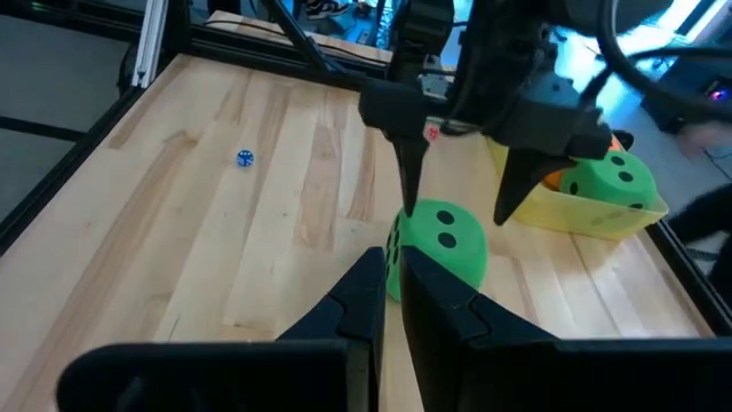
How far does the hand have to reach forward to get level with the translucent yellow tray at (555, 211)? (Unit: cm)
about 33.0 centimeters
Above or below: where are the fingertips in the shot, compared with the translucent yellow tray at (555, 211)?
below
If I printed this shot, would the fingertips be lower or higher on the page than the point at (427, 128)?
lower
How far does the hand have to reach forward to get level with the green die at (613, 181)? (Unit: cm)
about 32.4 centimeters
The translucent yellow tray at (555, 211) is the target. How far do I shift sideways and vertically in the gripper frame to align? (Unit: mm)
right 224 millimeters and down 114 millimeters
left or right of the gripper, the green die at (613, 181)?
right
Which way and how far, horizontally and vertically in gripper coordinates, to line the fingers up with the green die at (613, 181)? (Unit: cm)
right 28.4 centimeters and down 7.4 centimeters
